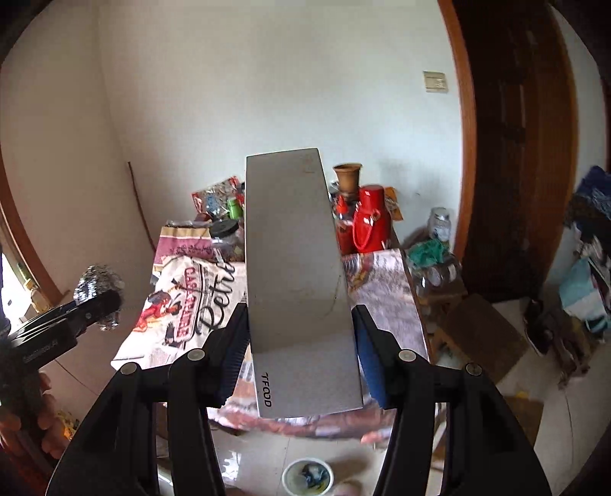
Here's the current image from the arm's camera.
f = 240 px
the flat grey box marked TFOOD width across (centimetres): 4.7
